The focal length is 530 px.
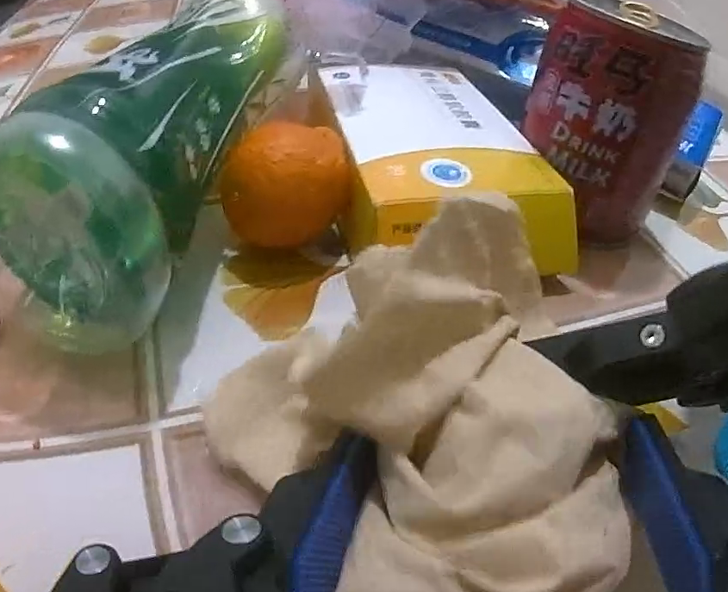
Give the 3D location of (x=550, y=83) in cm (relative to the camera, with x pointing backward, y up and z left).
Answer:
(-17.3, 7.8, -6.4)

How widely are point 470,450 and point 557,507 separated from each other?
0.79 inches

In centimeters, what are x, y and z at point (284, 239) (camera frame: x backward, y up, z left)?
(-17.0, 1.8, 2.6)

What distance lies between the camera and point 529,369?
10.2cm

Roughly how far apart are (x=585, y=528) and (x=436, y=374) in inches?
1.65

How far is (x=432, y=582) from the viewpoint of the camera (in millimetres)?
85

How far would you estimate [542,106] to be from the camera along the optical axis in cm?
18.0

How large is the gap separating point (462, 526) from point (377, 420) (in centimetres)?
2.6

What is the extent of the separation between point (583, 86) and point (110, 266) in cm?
15.7

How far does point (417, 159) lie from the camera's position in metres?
0.17

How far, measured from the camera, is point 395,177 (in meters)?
0.16

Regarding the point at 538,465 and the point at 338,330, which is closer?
the point at 538,465

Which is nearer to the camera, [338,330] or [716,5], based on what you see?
[338,330]

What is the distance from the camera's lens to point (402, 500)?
9.6 centimetres

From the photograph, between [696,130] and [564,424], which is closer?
[564,424]

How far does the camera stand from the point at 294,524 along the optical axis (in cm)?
8.5

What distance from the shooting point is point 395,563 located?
0.293 ft
